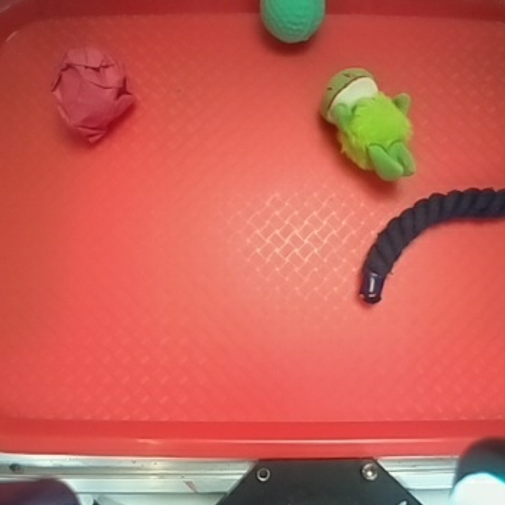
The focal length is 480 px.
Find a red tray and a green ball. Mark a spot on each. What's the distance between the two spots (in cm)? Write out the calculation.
Red tray: at (218, 383), depth: about 29.1 cm
Green ball: at (291, 2), depth: about 28.2 cm
Difference in the image plane: about 23.9 cm
Depth difference = 29.1 - 28.2 = 0.9 cm
Straight-line distance = sqrt(difference in the image plane^2 + depth difference^2) = sqrt(23.9^2 + 0.9^2) = 23.9 cm
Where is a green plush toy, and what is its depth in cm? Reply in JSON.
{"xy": [370, 119], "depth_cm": 27.6}
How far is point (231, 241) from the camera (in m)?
0.297
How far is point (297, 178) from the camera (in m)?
0.301
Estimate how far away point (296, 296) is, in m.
0.296
